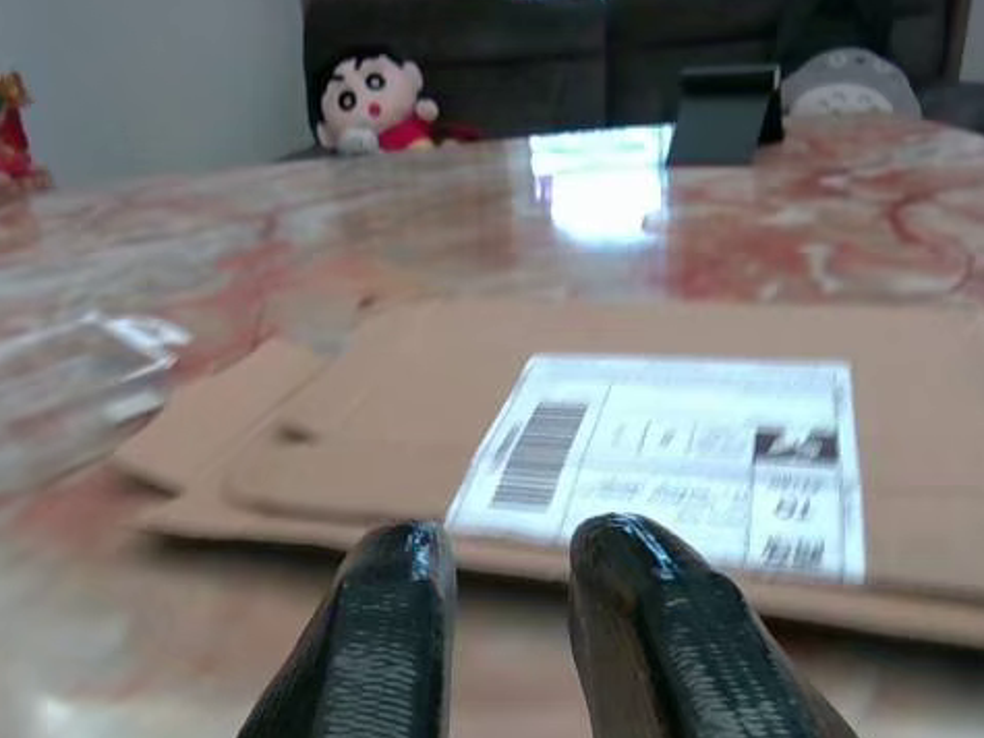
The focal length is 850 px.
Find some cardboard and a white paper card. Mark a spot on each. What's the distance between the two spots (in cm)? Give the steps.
Cardboard: at (980, 421), depth ≈ 23.3 cm
White paper card: at (732, 452), depth ≈ 23.0 cm
Offset across the image ≈ 7.0 cm
Depth offset = 23.3 - 23.0 = 0.3 cm
Distance = √(offset across the image² + depth offset²) = √(7.0² + 0.3²) = 7.0 cm
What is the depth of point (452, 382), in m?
0.289
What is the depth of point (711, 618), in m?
0.071
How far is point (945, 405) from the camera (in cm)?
24.1
